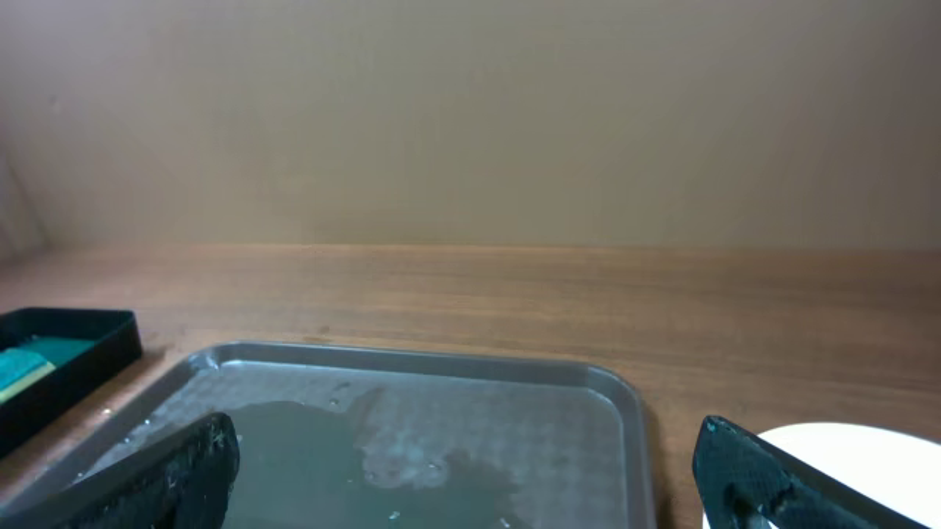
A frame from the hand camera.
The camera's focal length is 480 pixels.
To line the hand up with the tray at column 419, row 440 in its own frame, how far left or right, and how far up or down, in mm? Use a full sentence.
The sideways and vertical offset from the gripper's axis to the tray at column 419, row 440 is 34 mm left and 184 mm down.
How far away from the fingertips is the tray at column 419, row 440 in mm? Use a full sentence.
The Euclidean distance from the gripper fingertips to the tray at column 419, row 440 is 262 mm.
